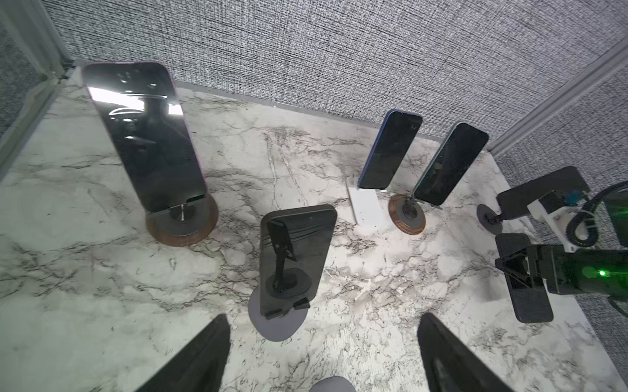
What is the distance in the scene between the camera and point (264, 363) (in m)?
0.286

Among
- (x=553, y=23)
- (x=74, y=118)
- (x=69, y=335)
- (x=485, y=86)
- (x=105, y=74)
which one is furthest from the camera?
(x=485, y=86)

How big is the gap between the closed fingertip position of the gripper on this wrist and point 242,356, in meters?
0.254

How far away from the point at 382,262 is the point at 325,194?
0.538 feet

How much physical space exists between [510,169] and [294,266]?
898 mm

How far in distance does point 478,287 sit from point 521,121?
0.597m

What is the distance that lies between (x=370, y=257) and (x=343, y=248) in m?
0.053

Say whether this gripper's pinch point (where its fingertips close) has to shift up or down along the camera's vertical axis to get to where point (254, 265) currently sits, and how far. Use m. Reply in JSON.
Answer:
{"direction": "down", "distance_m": 0.042}

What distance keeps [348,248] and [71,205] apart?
40.9cm

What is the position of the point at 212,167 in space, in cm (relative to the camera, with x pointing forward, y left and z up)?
(39.2, 19.9, 5.6)

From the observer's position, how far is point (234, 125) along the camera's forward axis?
0.452 metres

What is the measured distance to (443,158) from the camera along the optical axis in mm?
391

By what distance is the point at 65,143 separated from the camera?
0.329 metres

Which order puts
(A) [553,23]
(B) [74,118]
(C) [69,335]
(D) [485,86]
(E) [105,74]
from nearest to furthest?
(E) [105,74], (C) [69,335], (B) [74,118], (A) [553,23], (D) [485,86]

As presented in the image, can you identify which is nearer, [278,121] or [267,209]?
[267,209]

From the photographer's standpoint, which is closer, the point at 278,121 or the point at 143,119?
the point at 143,119

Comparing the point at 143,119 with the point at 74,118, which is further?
the point at 74,118

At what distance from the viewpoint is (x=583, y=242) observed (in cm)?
30.7

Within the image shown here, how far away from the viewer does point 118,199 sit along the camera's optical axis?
31.8 cm

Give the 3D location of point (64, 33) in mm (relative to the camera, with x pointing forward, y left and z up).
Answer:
(398, 467, 283)

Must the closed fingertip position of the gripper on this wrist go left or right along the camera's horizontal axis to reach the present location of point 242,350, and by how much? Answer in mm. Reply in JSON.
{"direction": "left", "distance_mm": 104}

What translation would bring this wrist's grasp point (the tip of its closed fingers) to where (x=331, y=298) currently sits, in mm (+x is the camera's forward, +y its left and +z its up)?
(259, -14, -96)

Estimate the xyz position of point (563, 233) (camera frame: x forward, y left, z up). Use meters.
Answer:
(0.324, -0.355, -0.045)

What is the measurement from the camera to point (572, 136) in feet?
2.078

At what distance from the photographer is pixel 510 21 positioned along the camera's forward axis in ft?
1.596

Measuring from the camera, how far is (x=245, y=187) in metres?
0.395

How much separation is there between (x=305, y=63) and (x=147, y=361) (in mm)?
552
